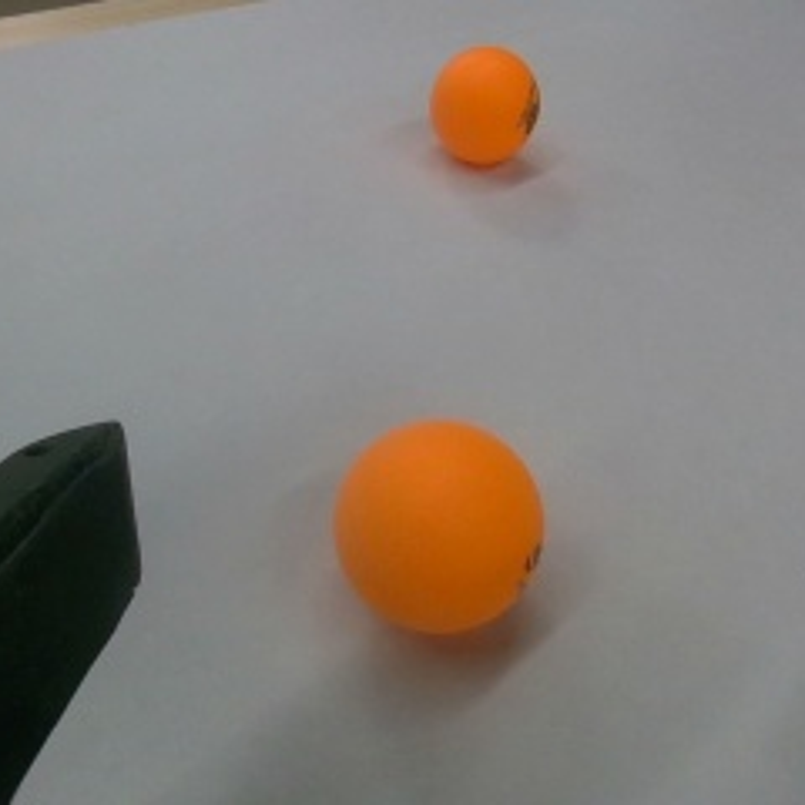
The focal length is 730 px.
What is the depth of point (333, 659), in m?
0.144
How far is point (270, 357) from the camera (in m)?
0.200
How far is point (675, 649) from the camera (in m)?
0.149
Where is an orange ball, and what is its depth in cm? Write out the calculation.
Location: (441, 518)
Edges: (439, 424), (439, 632)
Size in the image = 632 - 424 = 208 px
Physical size ≈ 3.7 cm
Distance = focal length · physical size / size in the image = 730 · 3.7 / 208 = 13.0 cm
